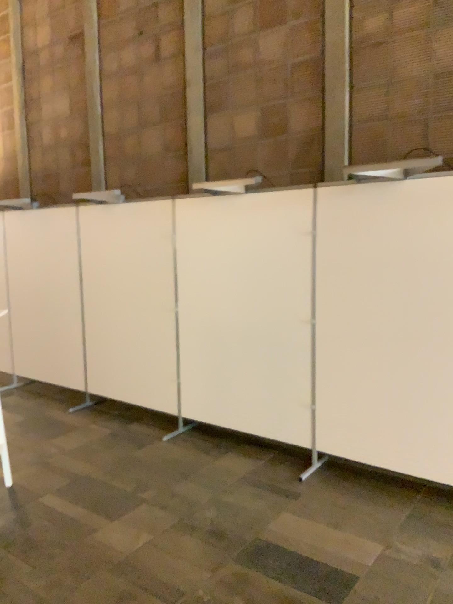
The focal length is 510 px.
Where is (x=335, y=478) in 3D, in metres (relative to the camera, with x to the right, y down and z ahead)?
(0.73, 1.23, 3.39)

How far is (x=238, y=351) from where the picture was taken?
3.83m

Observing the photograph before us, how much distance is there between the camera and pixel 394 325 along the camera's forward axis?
122 inches

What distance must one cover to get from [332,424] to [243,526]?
0.96m

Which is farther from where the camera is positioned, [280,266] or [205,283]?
[205,283]

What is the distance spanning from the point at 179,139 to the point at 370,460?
9.54ft

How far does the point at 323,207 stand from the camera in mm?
3324

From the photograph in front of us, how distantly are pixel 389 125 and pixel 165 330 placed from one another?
2310 mm

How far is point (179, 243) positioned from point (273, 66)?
1484 mm

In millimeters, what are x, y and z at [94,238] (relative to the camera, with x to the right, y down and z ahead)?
(-1206, -525, 4668)

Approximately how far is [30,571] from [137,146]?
3.40 m

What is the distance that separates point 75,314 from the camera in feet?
16.2

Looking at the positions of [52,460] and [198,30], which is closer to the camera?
[52,460]

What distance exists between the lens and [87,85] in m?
4.93

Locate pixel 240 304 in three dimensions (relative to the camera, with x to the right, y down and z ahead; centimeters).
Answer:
(11, 7, 377)

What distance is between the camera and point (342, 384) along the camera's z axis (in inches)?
132

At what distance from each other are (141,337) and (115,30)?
9.09ft

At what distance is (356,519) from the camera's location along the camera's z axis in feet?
9.53

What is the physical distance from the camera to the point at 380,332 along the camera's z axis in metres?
3.16

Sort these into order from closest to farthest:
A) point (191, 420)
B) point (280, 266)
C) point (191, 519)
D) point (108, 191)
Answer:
point (191, 519) → point (280, 266) → point (191, 420) → point (108, 191)

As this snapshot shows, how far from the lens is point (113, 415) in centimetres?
459

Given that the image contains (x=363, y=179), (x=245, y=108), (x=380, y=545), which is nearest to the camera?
(x=380, y=545)

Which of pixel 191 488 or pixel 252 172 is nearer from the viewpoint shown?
pixel 191 488
